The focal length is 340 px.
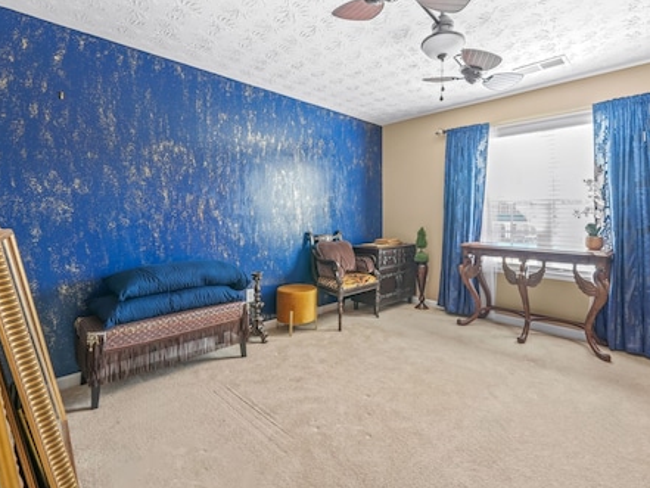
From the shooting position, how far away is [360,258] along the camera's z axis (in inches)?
173

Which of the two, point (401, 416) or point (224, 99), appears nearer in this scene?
point (401, 416)

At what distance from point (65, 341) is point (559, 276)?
14.6 feet

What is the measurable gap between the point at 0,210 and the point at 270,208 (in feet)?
6.86

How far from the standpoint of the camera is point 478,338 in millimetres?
3424

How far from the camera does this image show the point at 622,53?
8.36 feet

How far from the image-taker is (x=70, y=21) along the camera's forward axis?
2.55m

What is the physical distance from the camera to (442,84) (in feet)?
10.8

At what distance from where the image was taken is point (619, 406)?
214 centimetres

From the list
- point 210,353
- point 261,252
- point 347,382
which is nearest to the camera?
point 347,382

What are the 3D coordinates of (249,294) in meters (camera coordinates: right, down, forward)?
(-0.73, 0.49, 3.65)

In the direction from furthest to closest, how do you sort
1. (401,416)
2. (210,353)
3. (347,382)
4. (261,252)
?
1. (261,252)
2. (210,353)
3. (347,382)
4. (401,416)

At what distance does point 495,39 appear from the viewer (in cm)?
245

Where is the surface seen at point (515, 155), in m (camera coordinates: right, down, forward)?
(2.23, -1.04, 3.71)

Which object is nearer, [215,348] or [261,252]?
[215,348]

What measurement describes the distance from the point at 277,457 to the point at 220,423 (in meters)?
0.50

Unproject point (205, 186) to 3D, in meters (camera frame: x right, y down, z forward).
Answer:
(-1.12, -0.57, 3.42)

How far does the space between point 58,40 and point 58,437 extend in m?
2.62

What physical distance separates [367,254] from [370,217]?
813 mm

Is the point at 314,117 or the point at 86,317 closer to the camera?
the point at 86,317

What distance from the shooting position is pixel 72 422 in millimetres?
2337

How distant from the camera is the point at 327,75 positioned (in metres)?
3.30

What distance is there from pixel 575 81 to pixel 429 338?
301 centimetres
